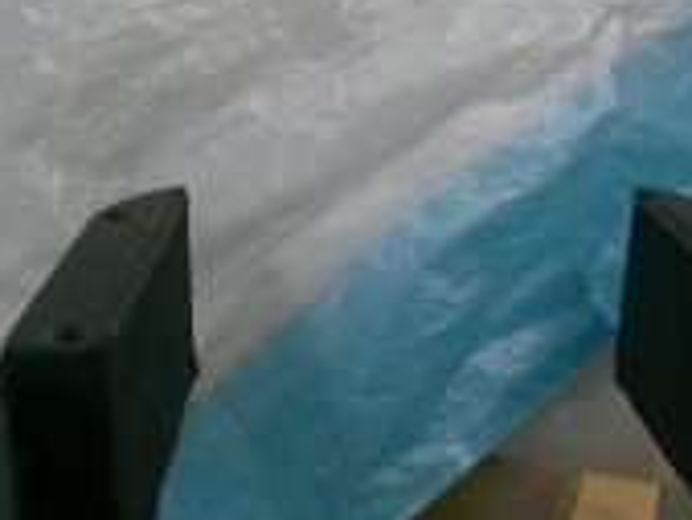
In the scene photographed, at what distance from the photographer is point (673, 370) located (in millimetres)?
94

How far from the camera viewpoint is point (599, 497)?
1.046ft

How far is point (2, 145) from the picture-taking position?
6.29 inches

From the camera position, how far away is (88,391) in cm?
7.1

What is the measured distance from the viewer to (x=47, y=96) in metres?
0.161
